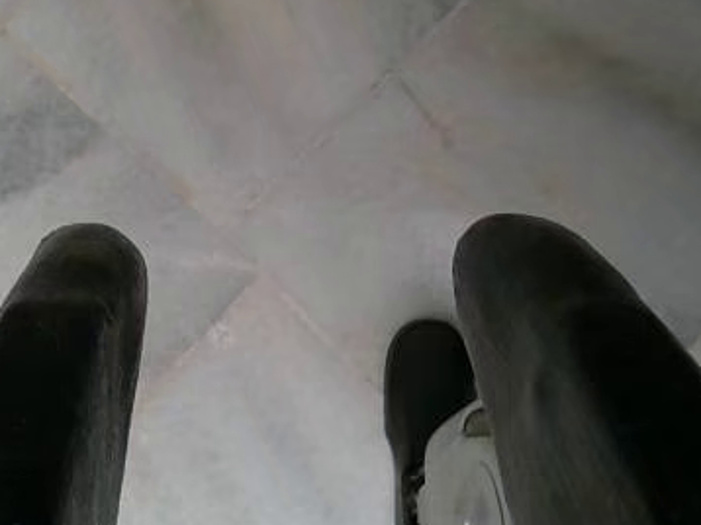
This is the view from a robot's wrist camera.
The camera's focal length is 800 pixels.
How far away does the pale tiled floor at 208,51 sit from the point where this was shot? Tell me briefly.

659 millimetres or so.

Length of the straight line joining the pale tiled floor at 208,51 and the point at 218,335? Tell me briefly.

I'd say 236 millimetres.

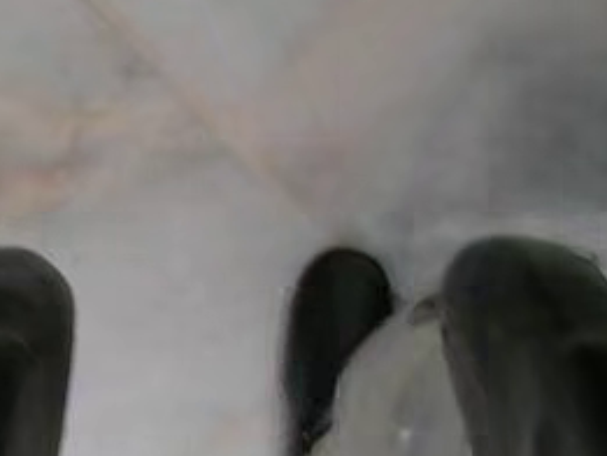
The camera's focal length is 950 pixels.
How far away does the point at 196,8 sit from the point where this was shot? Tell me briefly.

639 millimetres or so.

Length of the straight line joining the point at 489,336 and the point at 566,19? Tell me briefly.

I'd say 592 millimetres.

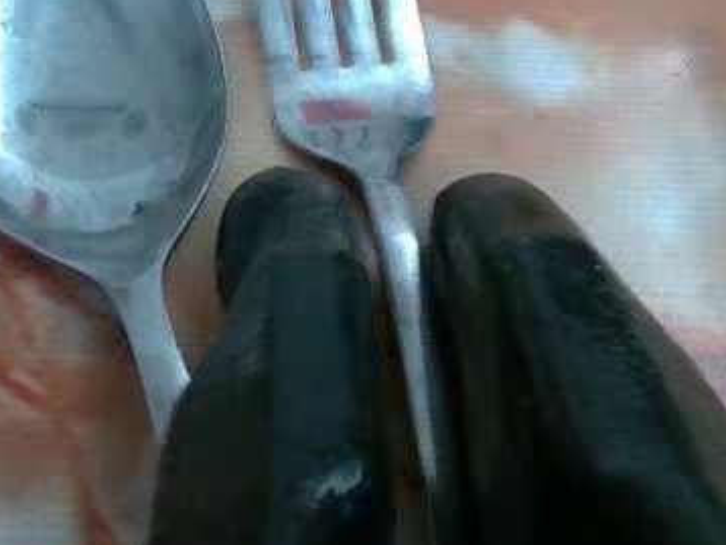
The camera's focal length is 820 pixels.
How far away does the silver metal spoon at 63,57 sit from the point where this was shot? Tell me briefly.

109 millimetres or so.

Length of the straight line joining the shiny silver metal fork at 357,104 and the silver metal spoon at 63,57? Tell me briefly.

I'd say 42 millimetres.

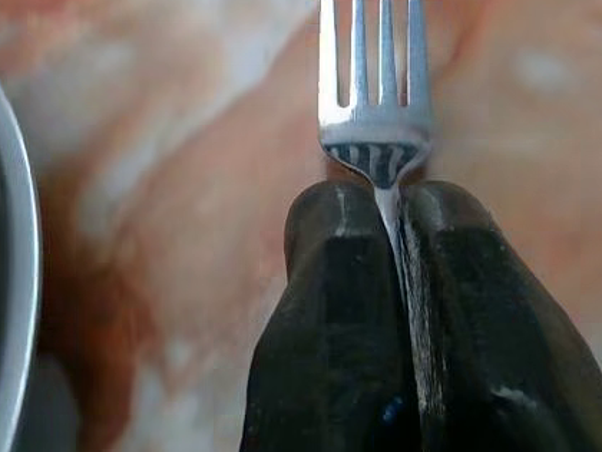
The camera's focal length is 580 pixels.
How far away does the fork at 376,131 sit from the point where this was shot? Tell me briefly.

132 millimetres or so.

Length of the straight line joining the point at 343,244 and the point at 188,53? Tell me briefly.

I'd say 91 millimetres.

